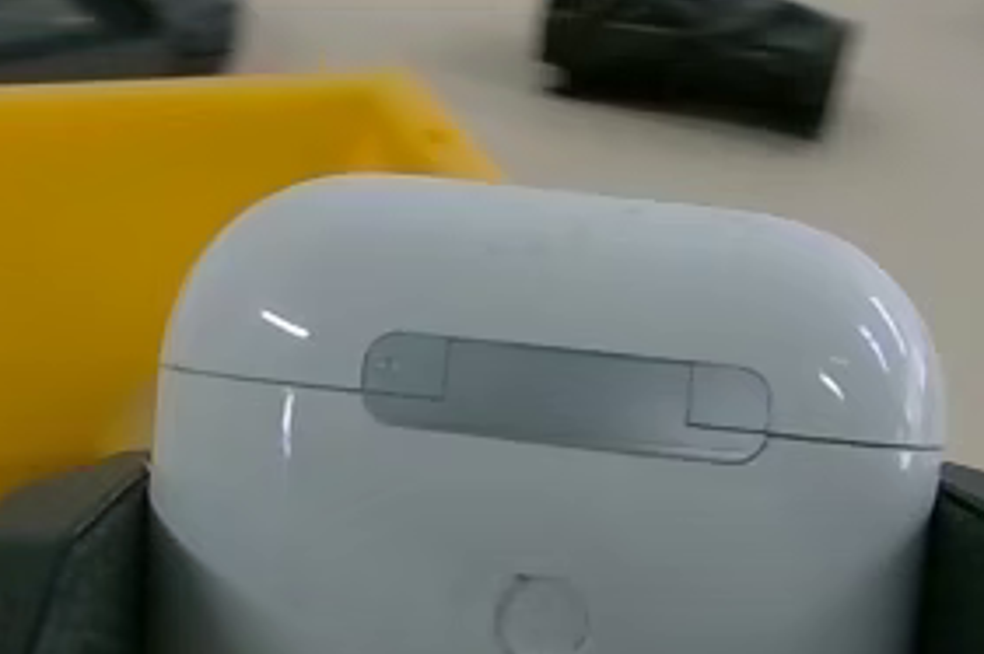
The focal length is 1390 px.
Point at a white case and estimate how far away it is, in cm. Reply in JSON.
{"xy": [548, 505], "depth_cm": 8.7}
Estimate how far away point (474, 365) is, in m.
0.088
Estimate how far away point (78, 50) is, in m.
0.464
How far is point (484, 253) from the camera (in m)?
0.091
